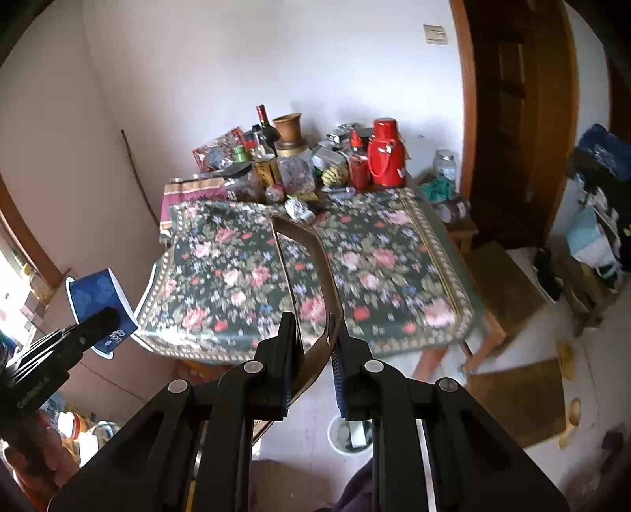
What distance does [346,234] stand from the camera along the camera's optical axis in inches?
21.36

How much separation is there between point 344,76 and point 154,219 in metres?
1.126

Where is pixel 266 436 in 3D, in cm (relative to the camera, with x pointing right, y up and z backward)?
(-18.1, -77.0, -85.1)

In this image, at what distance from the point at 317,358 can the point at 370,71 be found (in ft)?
3.147

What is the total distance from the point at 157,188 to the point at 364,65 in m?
1.088

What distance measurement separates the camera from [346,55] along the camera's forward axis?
2.084ft

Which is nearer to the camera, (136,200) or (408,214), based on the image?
(408,214)

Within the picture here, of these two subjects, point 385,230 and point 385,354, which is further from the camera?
point 385,230

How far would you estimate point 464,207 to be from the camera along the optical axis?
81.0 cm

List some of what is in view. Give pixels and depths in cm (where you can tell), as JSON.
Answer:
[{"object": "flattened brown paper box", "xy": [319, 266]}, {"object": "crumpled scrap", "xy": [300, 207], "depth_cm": 59.6}, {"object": "wine bottle", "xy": [266, 126]}, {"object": "dark flowered cloth", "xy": [252, 272], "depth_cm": 52.2}, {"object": "clay pot", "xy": [288, 126], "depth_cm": 58.9}, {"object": "small white bin", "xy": [347, 435], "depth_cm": 75.8}]

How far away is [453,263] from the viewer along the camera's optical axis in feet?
1.348

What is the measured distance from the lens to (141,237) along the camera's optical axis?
1001mm

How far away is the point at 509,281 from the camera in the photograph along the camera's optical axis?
61.5 centimetres

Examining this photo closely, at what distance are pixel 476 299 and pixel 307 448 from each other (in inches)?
35.00

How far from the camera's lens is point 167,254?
0.622 metres

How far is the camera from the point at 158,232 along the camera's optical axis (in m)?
1.122

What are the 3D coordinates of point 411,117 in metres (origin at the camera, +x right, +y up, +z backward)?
(0.411, 0.569, -0.783)

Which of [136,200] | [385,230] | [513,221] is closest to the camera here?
[385,230]
